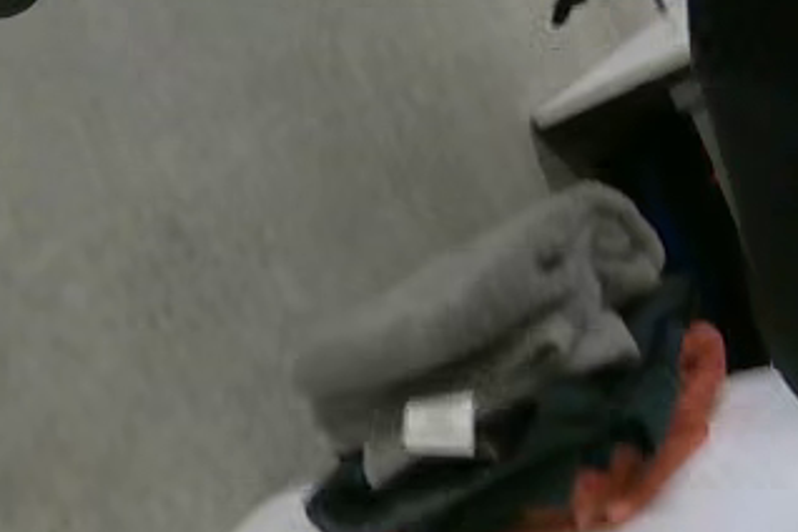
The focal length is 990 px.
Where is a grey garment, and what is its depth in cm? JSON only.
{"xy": [515, 307], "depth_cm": 55.2}
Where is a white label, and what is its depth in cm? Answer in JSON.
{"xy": [442, 425], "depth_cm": 58.9}
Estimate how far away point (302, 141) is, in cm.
118.6
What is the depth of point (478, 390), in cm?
58.3
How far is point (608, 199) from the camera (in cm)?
61.1
